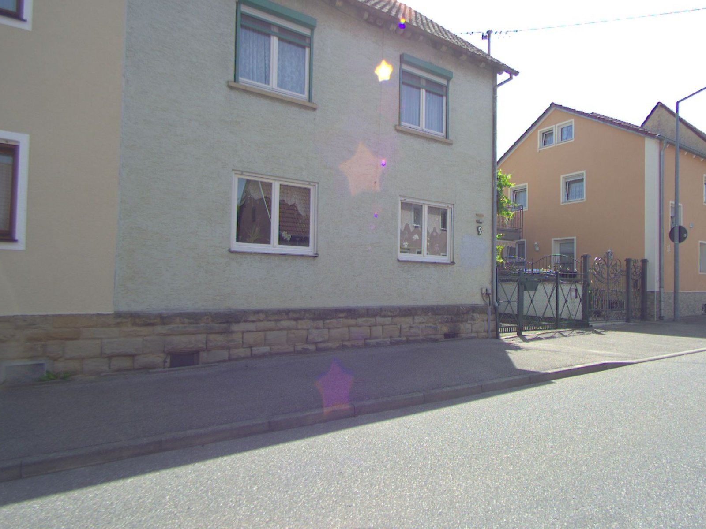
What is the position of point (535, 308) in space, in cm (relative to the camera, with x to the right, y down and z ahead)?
(596, 139, 1397)

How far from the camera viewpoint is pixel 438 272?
32.1ft

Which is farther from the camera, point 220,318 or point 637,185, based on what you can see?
point 637,185

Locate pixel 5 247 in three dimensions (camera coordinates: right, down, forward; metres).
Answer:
(-4.48, -0.21, 5.76)

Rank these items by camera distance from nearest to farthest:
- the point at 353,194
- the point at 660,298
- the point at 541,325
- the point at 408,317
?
1. the point at 353,194
2. the point at 408,317
3. the point at 541,325
4. the point at 660,298

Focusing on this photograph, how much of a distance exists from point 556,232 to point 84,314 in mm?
17105

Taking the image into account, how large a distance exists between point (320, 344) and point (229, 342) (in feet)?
5.58

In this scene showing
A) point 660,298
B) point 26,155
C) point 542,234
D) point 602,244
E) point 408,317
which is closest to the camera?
point 26,155

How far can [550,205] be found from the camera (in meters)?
18.2

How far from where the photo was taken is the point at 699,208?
17.2 meters

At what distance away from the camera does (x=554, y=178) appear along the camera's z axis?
59.3 feet

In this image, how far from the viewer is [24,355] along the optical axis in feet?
19.0

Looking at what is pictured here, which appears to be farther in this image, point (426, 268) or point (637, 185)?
point (637, 185)

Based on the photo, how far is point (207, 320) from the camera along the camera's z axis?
6.99 m

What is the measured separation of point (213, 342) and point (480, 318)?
632 centimetres

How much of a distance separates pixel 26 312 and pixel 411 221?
704 cm

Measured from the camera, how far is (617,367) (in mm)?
7342

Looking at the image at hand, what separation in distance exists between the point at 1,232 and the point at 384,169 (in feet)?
20.8

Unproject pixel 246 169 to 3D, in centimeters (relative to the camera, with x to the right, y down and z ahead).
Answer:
(-180, -156, 747)

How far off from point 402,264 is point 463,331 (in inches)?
89.3

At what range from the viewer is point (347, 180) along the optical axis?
852 cm

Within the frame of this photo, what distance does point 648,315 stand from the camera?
14810 mm

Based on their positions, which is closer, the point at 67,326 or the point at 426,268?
the point at 67,326
